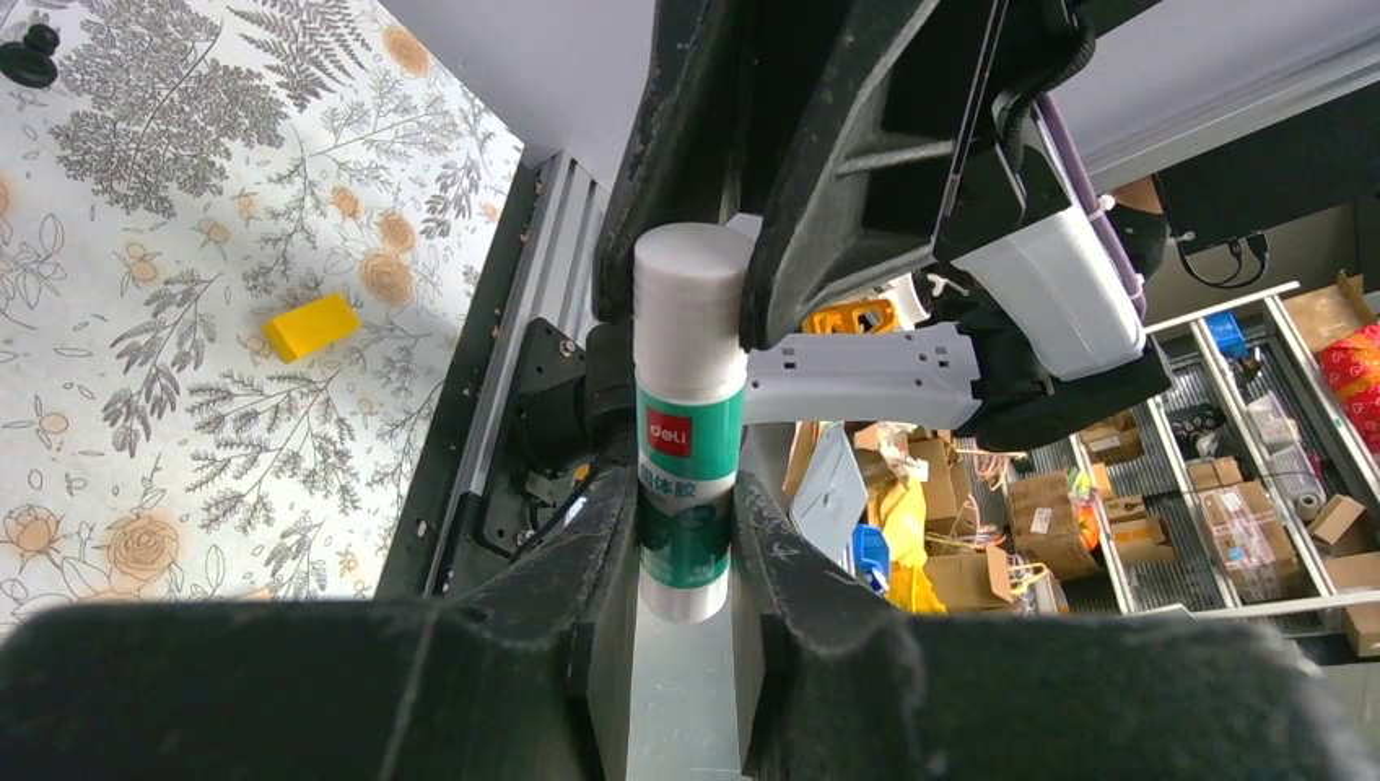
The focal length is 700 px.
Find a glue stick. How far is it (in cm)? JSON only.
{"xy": [692, 256], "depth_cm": 10.7}
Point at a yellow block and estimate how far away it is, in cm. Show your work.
Location: (318, 324)
Endpoints: (272, 345), (350, 308)
Size in the image = √((350 - 272)² + (345 - 308)²) = 86 px
True size ≈ 5.0 cm
Distance from the camera = focal length · true size / size in the image = 700 · 5.0 / 86 = 40.7 cm
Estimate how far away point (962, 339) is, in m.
0.480
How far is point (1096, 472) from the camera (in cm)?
367.1
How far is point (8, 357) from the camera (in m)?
0.297
